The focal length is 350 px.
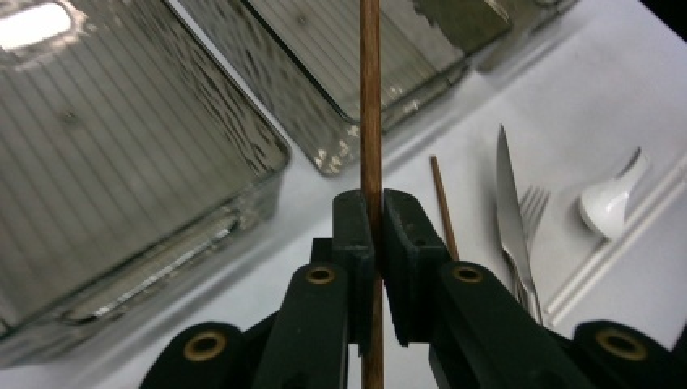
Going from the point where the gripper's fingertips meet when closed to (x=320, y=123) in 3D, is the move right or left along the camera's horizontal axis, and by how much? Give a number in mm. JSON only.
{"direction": "left", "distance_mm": 24}

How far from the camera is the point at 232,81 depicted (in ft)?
0.590

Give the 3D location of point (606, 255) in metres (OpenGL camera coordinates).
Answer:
(0.215, -0.049, -0.284)

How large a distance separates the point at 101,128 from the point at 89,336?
12.8cm

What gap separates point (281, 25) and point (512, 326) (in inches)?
11.66

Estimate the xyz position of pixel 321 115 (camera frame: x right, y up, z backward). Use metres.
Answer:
(-0.012, 0.045, -0.202)

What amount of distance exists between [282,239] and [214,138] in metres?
0.085

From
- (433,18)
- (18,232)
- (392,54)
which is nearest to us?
(18,232)

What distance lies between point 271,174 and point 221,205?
0.027 m

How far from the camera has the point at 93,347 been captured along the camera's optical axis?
0.617 ft

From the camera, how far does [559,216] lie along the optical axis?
11.33 inches

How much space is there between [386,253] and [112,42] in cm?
27.0

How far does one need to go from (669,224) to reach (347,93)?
309 mm

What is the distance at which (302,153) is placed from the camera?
0.256 meters

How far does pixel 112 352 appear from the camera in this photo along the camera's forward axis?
18.9 cm

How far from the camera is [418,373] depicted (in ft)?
0.727

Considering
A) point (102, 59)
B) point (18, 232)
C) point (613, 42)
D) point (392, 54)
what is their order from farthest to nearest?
1. point (613, 42)
2. point (392, 54)
3. point (102, 59)
4. point (18, 232)

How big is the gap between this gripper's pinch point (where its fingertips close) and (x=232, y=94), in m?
0.118

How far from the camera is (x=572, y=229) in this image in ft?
0.939

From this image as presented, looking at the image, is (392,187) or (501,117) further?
(501,117)

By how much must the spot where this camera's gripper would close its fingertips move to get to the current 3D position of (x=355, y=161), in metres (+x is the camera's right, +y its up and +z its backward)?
(-0.001, 0.032, -0.140)

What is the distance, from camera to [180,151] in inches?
9.24

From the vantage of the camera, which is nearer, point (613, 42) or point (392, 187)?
point (392, 187)

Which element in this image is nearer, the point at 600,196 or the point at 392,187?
the point at 392,187

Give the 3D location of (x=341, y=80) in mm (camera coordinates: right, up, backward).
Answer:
(-2, 93, -285)

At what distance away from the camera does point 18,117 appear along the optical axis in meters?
0.219

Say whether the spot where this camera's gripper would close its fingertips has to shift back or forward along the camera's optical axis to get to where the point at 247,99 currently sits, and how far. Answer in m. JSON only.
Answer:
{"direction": "forward", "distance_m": 0.064}
